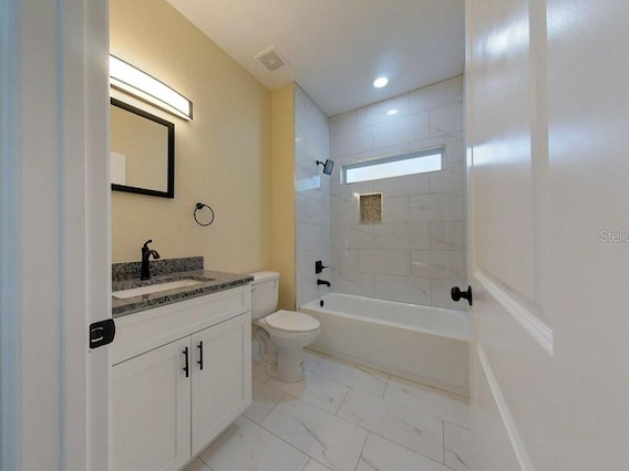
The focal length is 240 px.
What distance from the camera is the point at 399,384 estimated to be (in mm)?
1730

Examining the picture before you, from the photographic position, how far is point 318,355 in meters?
2.14

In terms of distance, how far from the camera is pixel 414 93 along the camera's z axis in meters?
2.37

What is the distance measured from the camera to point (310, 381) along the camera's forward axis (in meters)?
1.75

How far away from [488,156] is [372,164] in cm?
219

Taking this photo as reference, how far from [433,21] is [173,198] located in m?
2.12

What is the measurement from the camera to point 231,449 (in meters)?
1.20

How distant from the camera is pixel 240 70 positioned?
2.02m

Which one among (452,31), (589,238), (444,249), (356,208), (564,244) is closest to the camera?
(589,238)

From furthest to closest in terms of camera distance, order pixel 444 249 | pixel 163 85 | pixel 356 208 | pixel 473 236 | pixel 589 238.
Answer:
pixel 356 208
pixel 444 249
pixel 163 85
pixel 473 236
pixel 589 238

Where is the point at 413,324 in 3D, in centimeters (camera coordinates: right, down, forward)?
(94, 85, 229)

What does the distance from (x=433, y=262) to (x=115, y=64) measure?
2.69 meters

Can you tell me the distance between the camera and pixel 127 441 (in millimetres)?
842

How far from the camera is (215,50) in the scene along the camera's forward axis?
1.81m

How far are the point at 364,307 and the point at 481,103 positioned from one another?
223 cm

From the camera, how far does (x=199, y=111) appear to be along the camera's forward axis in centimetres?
169

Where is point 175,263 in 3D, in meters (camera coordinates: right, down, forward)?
(-0.89, 0.18, 1.51)

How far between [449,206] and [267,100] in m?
2.02

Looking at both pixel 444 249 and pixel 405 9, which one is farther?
pixel 444 249

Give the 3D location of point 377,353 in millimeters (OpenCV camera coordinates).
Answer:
(489, 931, 1886)

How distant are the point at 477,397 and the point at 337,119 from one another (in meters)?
2.78

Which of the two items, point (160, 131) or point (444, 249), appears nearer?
point (160, 131)

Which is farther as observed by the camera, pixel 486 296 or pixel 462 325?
pixel 462 325
